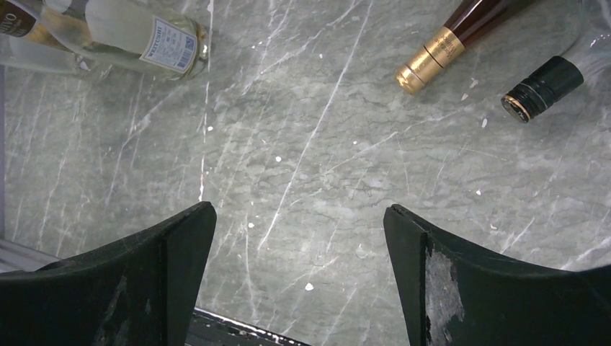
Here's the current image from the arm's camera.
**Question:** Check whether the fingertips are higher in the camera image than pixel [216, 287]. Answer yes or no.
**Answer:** Yes.

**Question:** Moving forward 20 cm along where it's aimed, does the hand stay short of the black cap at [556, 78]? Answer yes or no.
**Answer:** No.

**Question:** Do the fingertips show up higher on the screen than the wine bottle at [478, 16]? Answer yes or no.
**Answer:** No.

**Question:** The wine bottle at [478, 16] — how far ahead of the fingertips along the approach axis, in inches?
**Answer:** 7.5 in.

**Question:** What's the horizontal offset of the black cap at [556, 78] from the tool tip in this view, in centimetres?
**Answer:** Probably 18.8 cm right.

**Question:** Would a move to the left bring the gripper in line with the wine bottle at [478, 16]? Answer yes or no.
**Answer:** No.

